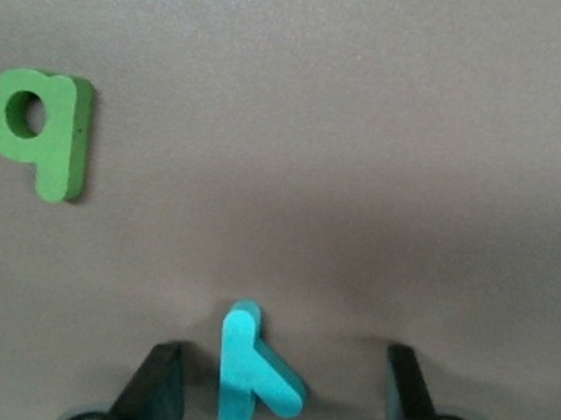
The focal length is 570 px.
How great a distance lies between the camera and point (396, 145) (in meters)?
0.143

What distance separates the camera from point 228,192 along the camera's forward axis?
151 mm

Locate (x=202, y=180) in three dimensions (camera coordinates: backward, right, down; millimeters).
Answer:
(-152, -20, -8)

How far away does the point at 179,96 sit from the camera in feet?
0.484

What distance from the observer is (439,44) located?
0.449 feet

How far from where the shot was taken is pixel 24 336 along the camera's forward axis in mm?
167

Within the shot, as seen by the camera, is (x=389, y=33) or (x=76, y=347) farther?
(x=76, y=347)

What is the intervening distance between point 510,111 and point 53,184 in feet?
0.383

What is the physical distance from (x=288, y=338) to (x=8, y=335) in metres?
0.079

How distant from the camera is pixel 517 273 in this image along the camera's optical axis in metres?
0.147

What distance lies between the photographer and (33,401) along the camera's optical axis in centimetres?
17.1

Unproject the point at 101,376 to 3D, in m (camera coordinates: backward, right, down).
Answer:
(-0.167, -0.050, 0.046)

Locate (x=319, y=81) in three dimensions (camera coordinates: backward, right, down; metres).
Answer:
(-0.142, 0.010, -0.033)

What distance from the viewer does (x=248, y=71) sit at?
14.4 centimetres

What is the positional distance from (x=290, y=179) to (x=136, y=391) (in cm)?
6.2

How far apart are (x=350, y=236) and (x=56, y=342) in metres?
0.087

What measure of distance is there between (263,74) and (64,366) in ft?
0.324

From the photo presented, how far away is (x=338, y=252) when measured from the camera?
0.496 feet

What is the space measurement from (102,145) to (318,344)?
7.8 cm

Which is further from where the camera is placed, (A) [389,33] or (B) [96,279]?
(B) [96,279]
